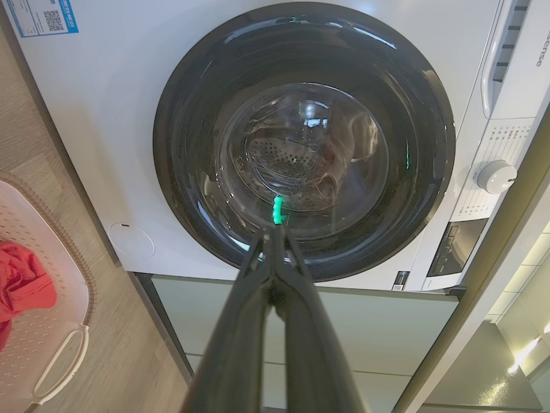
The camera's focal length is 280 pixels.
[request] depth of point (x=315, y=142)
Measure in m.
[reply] Approximately 0.470 meters
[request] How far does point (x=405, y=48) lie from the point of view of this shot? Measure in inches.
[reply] Approximately 12.8 inches
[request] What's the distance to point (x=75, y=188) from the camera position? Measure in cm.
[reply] Approximately 59.1 centimeters
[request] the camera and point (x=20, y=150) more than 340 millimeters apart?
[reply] Yes
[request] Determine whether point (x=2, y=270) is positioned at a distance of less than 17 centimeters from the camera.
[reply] No
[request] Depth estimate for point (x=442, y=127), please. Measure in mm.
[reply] Approximately 366 millimeters
